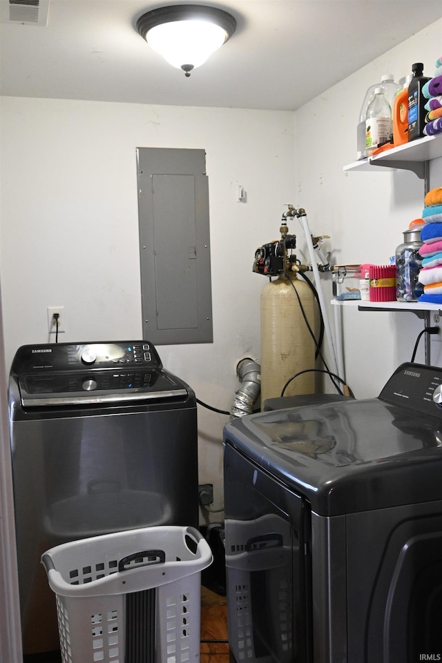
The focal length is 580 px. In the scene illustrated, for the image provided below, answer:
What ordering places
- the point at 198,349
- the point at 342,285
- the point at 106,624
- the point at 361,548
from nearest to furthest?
the point at 361,548
the point at 106,624
the point at 342,285
the point at 198,349

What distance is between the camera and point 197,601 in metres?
1.90

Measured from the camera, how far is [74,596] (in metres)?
1.71

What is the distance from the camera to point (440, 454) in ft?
4.19

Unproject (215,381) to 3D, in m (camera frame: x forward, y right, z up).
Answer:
(3.02, -0.03, -0.26)

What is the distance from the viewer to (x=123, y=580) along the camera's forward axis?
69.8 inches

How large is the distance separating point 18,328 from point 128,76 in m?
1.24

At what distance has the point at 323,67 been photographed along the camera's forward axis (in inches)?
93.6

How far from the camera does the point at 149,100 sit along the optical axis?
2.79 m

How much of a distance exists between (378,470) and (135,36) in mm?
1671

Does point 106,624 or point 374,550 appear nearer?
point 374,550

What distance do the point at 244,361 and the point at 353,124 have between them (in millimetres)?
1255

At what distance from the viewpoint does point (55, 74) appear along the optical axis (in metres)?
2.39

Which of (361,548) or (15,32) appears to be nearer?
(361,548)

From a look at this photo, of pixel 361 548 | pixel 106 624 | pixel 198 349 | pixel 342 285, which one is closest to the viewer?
pixel 361 548

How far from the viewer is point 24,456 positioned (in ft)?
6.63

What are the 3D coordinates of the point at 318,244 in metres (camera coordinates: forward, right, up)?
(2.73, 0.46, 0.41)

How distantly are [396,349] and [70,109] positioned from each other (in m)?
1.85

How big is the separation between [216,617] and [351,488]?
1.53m

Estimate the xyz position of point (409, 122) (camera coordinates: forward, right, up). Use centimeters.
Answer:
(173, 56, 62)

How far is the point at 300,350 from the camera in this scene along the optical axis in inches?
105

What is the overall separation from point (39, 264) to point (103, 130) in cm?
71

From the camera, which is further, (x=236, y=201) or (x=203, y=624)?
(x=236, y=201)
